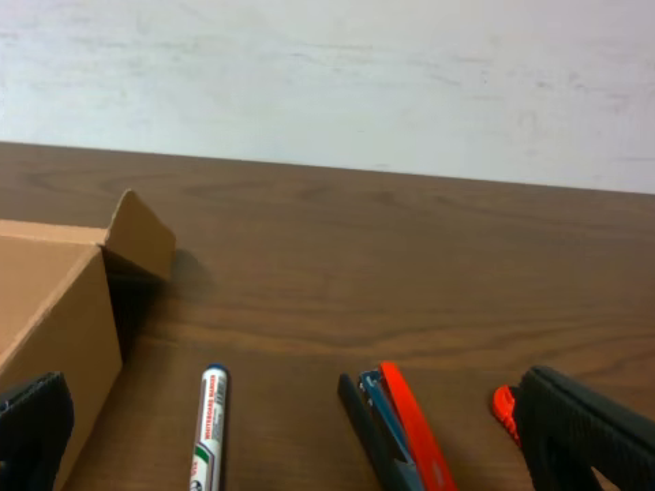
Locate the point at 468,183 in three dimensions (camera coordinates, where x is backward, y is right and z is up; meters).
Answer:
(-0.619, 0.188, 0.084)

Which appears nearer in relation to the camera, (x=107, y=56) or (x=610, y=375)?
(x=610, y=375)

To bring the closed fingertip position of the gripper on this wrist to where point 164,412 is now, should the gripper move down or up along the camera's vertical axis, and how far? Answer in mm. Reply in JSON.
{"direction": "down", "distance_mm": 68}

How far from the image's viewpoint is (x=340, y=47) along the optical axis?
1.716 feet

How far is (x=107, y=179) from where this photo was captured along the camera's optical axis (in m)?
0.506

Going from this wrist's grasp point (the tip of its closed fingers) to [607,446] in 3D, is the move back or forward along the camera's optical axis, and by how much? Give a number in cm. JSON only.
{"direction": "back", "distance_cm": 2.1}

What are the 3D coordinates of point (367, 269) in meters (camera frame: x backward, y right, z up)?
(-0.419, 0.036, -0.022)

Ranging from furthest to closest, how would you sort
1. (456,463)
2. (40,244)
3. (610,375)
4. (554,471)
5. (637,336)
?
(637,336) > (610,375) > (456,463) > (40,244) > (554,471)

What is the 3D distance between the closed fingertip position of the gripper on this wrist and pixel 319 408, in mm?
201

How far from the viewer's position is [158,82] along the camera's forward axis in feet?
1.682

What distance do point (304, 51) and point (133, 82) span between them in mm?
211

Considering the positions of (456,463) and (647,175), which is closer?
(456,463)

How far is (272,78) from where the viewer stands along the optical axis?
52.0 centimetres

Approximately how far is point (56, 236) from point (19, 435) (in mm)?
342

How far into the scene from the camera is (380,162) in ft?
2.009

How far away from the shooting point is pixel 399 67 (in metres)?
0.544

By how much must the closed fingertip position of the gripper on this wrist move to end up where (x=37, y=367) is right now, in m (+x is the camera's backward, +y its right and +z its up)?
(-0.088, -0.118, -0.020)

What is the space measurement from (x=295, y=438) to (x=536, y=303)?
0.255 meters

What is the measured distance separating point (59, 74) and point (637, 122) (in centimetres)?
72.4

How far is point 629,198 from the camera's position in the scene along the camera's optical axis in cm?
63.2

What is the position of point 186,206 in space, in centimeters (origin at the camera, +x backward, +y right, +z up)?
(-47.7, -15.7, 4.3)

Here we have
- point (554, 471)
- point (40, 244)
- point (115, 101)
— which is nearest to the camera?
point (554, 471)

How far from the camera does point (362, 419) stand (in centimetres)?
27.0

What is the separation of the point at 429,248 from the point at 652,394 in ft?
0.677

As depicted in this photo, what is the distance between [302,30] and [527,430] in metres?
0.495

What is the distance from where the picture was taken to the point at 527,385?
9.6cm

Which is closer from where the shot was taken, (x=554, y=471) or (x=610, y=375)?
(x=554, y=471)
